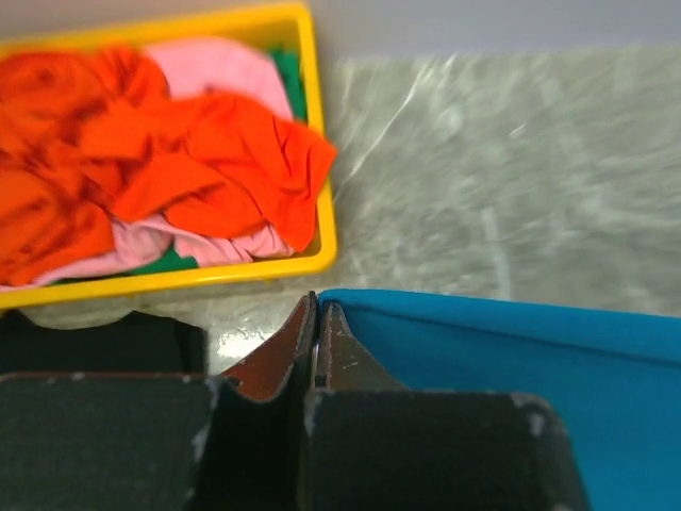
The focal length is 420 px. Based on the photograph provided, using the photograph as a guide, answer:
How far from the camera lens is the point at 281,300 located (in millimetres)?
372

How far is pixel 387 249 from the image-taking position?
1.241ft

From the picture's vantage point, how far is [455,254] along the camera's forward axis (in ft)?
1.227

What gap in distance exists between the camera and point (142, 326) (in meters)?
0.346

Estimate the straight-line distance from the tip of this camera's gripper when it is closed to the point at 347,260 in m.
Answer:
0.230

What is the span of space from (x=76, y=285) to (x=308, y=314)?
27.7cm

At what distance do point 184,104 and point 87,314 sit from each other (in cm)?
20.7

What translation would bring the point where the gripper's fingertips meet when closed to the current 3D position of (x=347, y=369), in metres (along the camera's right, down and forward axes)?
(0.008, 0.005, -0.066)

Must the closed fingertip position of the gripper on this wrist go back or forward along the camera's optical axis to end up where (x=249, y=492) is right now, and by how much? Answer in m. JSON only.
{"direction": "back", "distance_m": 0.100}

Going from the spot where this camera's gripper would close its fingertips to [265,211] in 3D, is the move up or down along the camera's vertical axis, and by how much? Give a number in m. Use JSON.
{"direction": "up", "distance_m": 0.056}

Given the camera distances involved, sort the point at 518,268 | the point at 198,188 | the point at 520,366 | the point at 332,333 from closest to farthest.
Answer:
1. the point at 332,333
2. the point at 520,366
3. the point at 198,188
4. the point at 518,268

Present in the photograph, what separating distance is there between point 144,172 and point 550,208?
1.181 feet

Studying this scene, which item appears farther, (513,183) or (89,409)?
(513,183)

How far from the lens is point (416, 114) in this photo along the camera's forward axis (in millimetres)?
410

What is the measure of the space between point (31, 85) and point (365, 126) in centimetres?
30.1

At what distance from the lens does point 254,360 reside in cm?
8.9

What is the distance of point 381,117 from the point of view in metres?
0.411

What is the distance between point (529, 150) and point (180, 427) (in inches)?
16.81

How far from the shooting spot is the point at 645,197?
1.239 feet

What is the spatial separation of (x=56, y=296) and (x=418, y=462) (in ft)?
1.201

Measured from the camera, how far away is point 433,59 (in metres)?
0.424

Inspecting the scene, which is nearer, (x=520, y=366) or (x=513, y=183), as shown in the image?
(x=520, y=366)

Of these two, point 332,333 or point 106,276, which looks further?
point 106,276

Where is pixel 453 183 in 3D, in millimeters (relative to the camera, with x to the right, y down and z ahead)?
(108, -70, 390)

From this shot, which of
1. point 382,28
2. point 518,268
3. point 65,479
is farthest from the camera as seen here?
point 382,28

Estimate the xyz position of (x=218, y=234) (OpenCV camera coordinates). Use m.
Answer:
(-0.098, -0.019, 0.338)

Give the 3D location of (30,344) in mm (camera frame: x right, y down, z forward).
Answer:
(-262, 73, 350)
